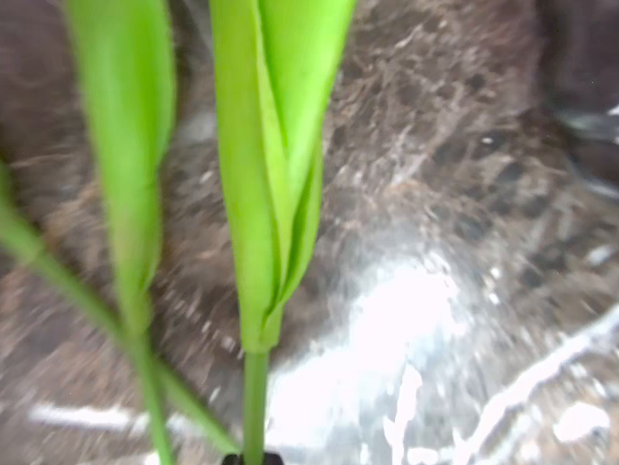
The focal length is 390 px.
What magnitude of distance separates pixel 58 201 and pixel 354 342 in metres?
0.090

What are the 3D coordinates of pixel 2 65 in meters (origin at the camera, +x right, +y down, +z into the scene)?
(-0.077, -0.039, 0.089)

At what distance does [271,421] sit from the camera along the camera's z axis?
0.117 metres

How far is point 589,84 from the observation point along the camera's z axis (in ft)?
0.311

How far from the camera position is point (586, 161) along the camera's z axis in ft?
0.350

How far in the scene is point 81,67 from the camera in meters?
0.084

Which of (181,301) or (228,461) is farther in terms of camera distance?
(181,301)

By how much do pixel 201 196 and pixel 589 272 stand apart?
0.103 metres

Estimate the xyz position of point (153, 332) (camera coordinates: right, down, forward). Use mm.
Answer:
(-46, 27, 107)

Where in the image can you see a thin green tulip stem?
(255, 400)

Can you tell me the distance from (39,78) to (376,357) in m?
0.113

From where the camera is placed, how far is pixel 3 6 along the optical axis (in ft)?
0.283

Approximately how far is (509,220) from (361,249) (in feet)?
0.123

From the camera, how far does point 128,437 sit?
115mm

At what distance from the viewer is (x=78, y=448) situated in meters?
0.114

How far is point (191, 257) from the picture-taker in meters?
0.104

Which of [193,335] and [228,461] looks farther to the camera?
[193,335]
